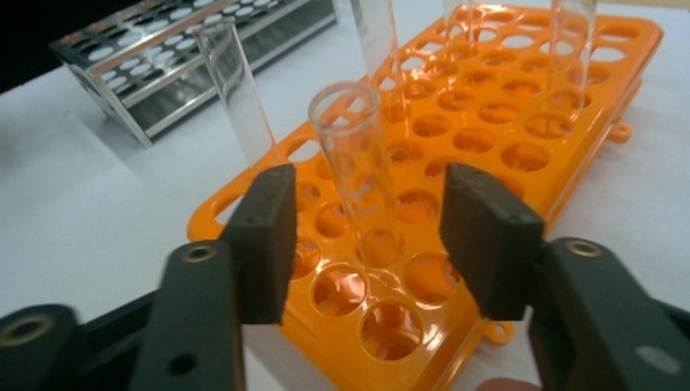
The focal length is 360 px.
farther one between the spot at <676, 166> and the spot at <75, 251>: spot at <75, 251>
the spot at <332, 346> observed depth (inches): 4.3
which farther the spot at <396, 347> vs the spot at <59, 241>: spot at <59, 241>
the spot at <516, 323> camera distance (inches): 5.9
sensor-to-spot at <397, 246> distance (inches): 5.0
